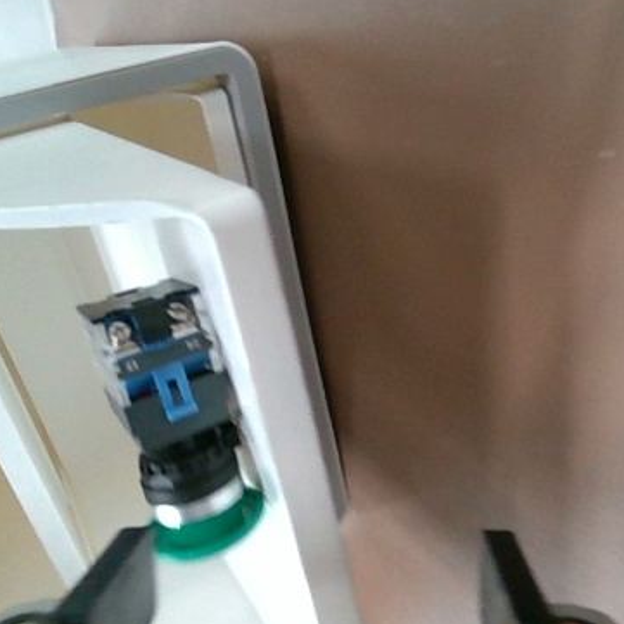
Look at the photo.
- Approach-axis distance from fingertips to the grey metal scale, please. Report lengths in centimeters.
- I don't see the grey metal scale anywhere in the frame.
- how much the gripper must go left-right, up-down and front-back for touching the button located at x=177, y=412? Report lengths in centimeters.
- 4.0 cm to the left, 3.6 cm up and 2.4 cm forward to get there.
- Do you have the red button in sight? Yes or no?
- no
